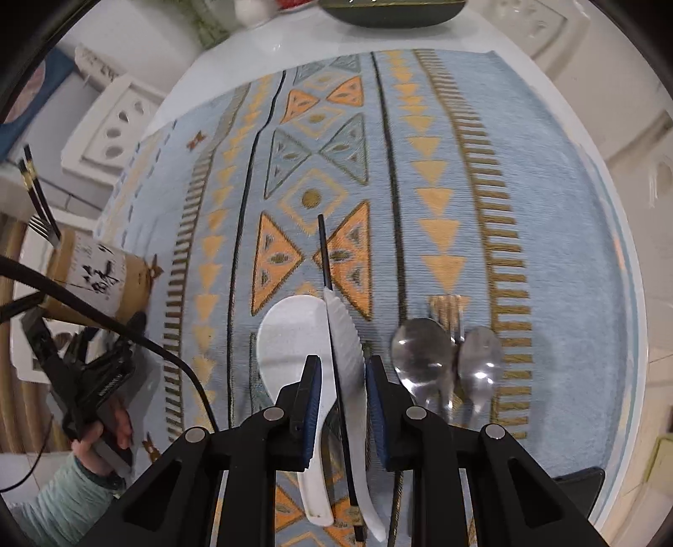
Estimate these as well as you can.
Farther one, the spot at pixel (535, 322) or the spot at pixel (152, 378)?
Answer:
the spot at pixel (152, 378)
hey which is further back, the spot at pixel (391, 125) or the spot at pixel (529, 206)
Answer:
the spot at pixel (391, 125)
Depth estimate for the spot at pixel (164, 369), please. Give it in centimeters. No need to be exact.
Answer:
21 centimetres
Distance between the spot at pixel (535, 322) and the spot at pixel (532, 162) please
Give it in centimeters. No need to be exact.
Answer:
14 centimetres
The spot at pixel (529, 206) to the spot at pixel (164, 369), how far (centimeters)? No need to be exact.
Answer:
36 centimetres
